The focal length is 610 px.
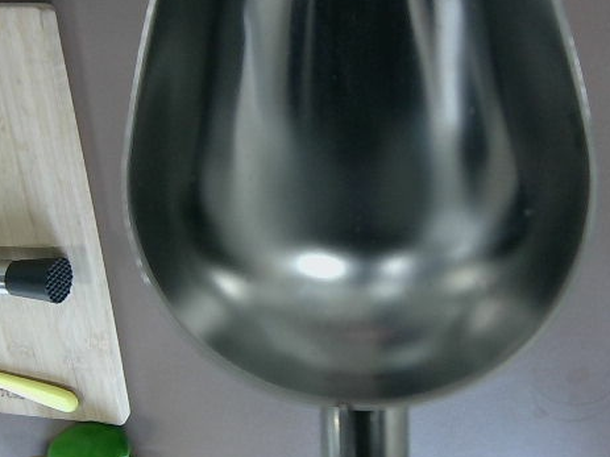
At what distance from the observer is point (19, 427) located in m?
0.543

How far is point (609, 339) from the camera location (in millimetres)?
418

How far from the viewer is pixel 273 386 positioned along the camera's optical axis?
13.8cm

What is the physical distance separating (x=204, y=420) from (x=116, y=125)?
0.256 meters

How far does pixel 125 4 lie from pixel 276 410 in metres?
0.320

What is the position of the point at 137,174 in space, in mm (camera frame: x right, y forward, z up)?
(-43, 156, 14)

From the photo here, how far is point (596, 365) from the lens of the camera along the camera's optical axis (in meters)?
0.430

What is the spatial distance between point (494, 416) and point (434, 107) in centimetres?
37.2

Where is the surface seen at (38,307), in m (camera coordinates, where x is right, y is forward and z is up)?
(-0.199, 0.459, -0.059)

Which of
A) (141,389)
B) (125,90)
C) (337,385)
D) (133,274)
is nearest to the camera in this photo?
(337,385)

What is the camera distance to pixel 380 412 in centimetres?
12.3

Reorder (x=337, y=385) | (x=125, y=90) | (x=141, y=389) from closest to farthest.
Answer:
(x=337, y=385)
(x=125, y=90)
(x=141, y=389)

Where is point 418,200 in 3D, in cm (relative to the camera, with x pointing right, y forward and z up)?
(2.8, 15.0, 0.7)

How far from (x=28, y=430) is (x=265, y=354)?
490 mm

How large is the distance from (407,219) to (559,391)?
358 millimetres

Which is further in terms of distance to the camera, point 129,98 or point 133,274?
point 133,274

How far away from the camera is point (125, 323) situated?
474 millimetres

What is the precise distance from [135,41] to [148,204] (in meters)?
0.253

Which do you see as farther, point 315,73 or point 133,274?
point 133,274

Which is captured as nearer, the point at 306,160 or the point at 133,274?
the point at 306,160

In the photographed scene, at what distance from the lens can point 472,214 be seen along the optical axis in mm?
151

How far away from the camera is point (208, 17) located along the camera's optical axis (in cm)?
16.0

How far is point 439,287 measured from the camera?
14.6cm
